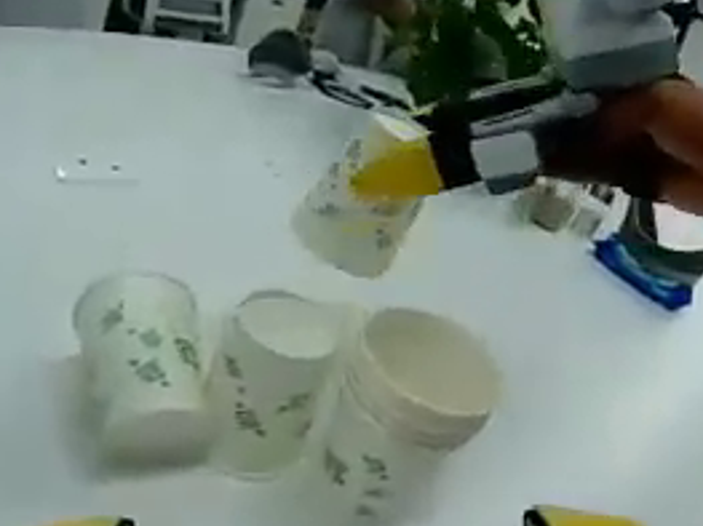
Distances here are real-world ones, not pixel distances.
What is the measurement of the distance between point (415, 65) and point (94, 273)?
650 mm

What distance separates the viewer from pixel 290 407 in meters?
0.273

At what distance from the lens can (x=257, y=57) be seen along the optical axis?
98.1cm

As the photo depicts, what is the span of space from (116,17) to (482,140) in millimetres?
3020

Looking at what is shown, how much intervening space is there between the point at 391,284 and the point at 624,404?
0.855 ft

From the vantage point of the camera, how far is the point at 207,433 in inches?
10.75

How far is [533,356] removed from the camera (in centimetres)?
51.1

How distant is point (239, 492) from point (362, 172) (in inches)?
7.37

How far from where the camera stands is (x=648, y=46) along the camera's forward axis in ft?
0.783

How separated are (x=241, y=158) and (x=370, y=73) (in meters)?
0.845

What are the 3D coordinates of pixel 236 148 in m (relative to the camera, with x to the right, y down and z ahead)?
(-0.142, -0.143, 0.683)

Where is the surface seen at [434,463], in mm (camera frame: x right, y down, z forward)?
(40, 95, 255)

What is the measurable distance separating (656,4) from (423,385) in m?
0.226

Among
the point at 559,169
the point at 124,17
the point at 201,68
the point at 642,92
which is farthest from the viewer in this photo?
the point at 124,17

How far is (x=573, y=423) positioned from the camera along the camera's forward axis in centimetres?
44.1

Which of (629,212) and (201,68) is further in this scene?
(201,68)

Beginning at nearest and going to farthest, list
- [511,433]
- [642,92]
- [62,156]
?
1. [642,92]
2. [511,433]
3. [62,156]

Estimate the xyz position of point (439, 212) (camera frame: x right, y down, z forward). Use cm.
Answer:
(11.7, -6.7, 74.3)

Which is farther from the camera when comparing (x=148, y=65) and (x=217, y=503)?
(x=148, y=65)

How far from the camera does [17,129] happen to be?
0.526 metres

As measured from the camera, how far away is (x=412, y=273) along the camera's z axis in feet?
1.858

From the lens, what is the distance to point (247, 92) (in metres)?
0.918

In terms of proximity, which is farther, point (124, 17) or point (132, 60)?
point (124, 17)
